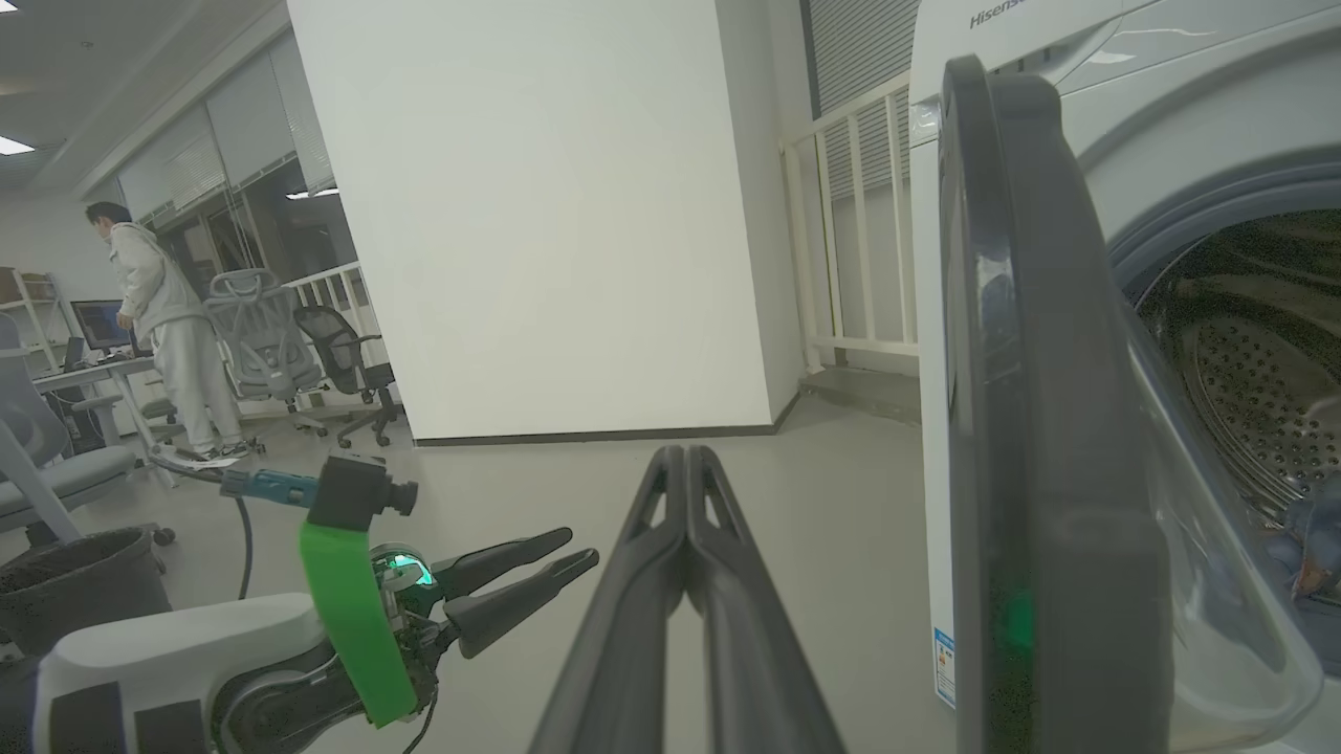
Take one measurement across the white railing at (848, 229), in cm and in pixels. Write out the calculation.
Real size: about 77.7 cm
Endpoints: (845, 105), (852, 348)
Size in pixels = sqrt((852 - 845)^2 + (348 - 105)^2) = 243 px
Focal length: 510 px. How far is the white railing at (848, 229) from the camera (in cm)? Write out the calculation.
Distance = focal length * real size / size in pixels = 510 * 77.7 / 243 = 163.1 cm
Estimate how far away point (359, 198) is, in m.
2.033
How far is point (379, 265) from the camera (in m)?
2.110
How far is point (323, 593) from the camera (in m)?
0.213
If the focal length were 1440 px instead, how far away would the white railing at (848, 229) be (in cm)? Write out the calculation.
Distance = focal length * real size / size in pixels = 1440 * 77.7 / 243 = 460.4 cm
